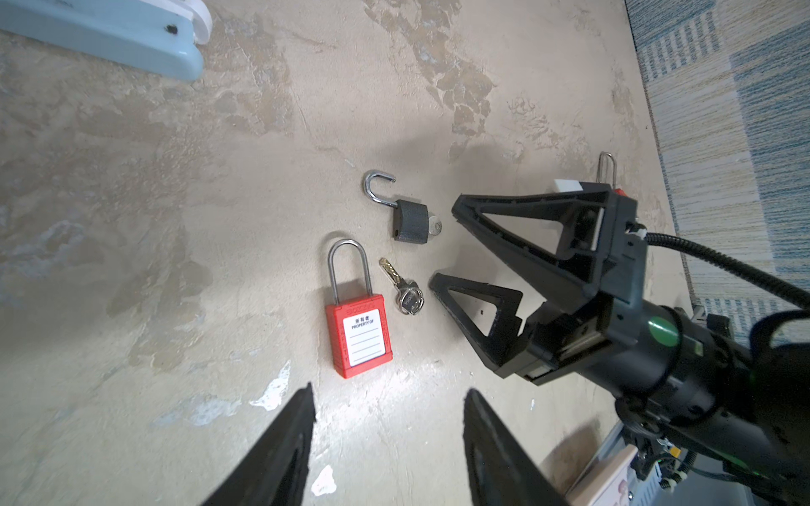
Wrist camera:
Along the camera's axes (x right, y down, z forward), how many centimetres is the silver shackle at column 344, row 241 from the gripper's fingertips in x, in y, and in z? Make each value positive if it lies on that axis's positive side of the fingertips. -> (-3.3, -5.3, 11.9)
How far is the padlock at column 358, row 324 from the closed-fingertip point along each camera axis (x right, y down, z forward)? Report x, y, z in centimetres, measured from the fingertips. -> (-2.0, 0.0, 10.0)
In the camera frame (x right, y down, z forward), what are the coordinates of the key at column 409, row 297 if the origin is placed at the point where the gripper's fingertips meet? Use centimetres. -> (1.8, -0.9, 14.4)
